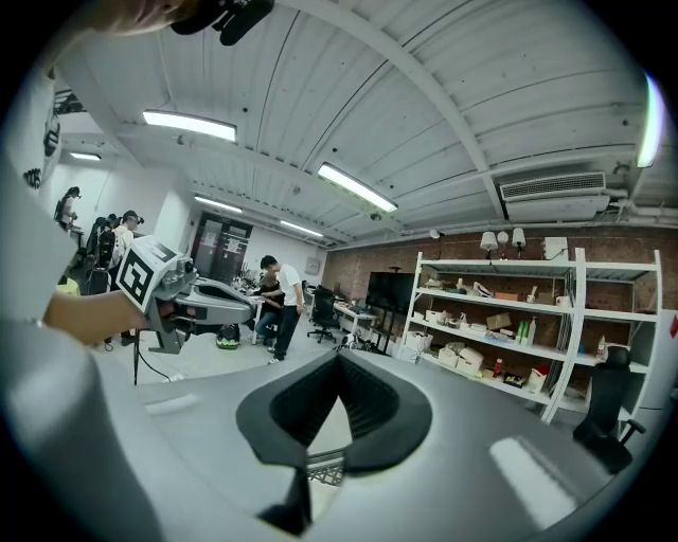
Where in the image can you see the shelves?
(498,340)

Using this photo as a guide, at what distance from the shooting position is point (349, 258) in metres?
4.988

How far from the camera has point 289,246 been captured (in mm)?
5644

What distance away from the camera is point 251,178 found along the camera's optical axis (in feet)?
8.480

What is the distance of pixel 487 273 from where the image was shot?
1753 mm

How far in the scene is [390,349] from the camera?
9.692ft

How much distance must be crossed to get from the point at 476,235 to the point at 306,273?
5.229 m

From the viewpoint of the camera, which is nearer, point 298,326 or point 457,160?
point 457,160

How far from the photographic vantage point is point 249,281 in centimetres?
321.6

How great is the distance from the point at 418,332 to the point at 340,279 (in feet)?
10.586

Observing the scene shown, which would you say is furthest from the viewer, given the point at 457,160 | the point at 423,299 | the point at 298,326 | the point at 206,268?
the point at 206,268

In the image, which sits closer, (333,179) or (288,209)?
(333,179)

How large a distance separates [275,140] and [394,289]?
115.39 inches

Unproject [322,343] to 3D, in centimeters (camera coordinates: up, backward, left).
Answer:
(-151.5, -314.5, 35.1)

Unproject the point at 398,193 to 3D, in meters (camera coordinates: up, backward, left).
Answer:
(1.243, -2.309, -0.947)

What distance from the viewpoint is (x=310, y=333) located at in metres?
3.512

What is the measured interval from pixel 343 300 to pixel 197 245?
16.938 feet

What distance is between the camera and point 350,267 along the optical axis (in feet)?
15.876
